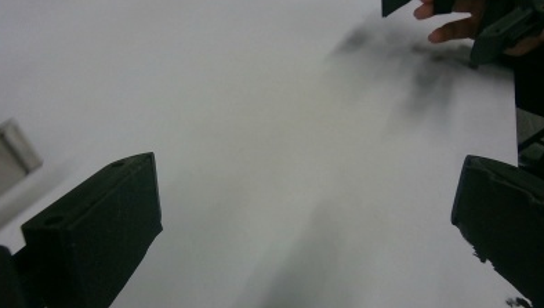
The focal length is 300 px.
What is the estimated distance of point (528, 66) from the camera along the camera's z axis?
13.06 inches

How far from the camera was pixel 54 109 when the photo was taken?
206 mm

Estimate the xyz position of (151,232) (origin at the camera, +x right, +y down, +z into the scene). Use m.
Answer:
(-0.034, 0.022, 0.085)

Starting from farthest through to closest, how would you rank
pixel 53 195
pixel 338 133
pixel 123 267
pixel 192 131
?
pixel 338 133, pixel 192 131, pixel 53 195, pixel 123 267

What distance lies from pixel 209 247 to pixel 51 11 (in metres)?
0.274

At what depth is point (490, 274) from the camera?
176 mm

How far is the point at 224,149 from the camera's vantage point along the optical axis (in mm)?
206

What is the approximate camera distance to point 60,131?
0.641 feet

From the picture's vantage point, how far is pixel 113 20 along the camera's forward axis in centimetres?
28.5

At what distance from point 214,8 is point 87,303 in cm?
32.6

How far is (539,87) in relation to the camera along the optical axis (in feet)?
1.093

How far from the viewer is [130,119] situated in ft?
0.691

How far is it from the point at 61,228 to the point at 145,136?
0.512 ft

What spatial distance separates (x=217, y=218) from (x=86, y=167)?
3.39 inches

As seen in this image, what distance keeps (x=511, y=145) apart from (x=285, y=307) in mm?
244

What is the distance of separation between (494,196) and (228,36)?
276mm

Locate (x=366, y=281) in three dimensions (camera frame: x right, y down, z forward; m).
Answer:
(0.052, 0.070, 0.163)

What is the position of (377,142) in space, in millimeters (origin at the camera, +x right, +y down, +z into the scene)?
(83, -9, 233)

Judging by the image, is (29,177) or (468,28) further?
(468,28)

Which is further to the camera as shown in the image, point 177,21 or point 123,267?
point 177,21

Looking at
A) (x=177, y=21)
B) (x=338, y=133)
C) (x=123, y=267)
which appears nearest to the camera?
(x=123, y=267)

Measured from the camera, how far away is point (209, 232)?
16.7 cm

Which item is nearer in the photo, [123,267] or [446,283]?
[123,267]
